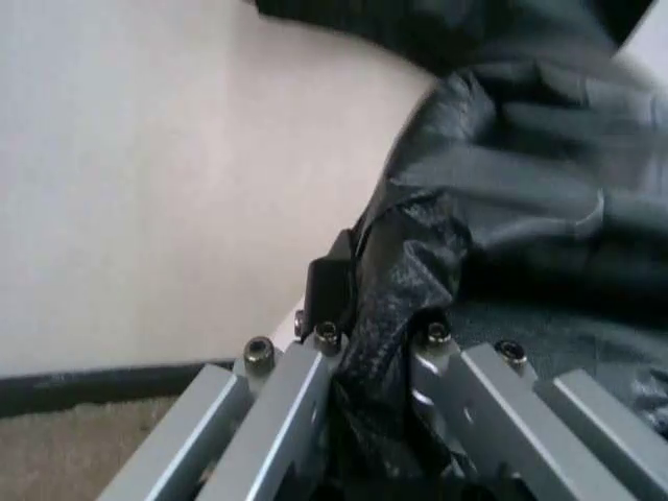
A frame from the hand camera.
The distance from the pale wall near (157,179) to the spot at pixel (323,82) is 15.9 cm.
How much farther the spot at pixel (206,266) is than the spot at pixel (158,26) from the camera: 13.2 cm.
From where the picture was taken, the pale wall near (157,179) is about 29.7 cm away.
